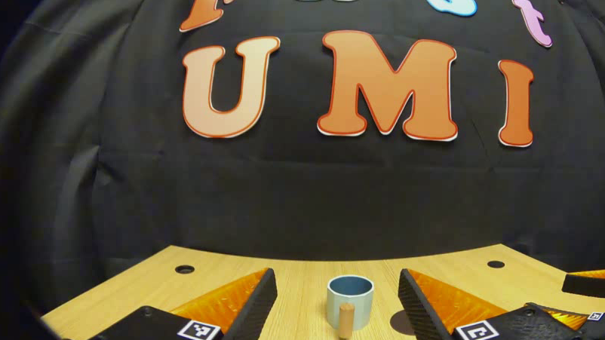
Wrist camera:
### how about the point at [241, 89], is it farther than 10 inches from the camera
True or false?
True.

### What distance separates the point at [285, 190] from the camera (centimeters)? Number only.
64

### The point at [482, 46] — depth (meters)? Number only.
0.49

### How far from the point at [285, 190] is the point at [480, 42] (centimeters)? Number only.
78

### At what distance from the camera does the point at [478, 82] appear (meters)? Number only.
0.52

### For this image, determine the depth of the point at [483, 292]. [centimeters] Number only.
31

